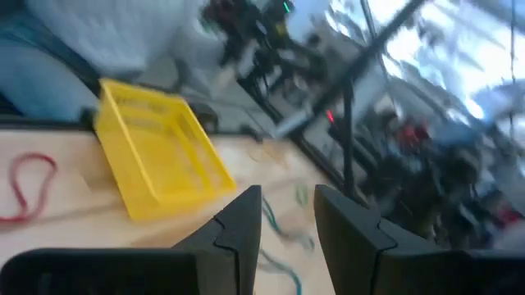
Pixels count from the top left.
Query: How far must the jaws travel forward to reach the level of the shallow yellow plastic bin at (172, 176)? In cm, please. Number only.
Result: 20.0
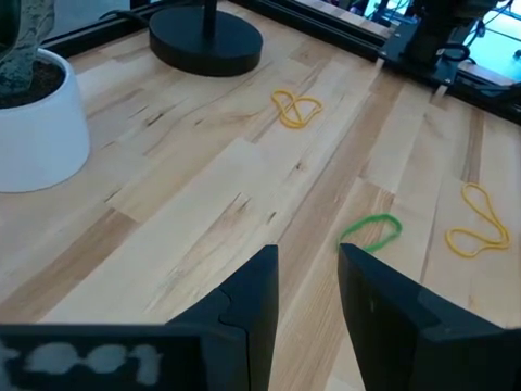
Query: How far must the jaws travel forward to reach the level of the white plant pot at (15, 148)? In cm, please. Number only.
Result: 14.7
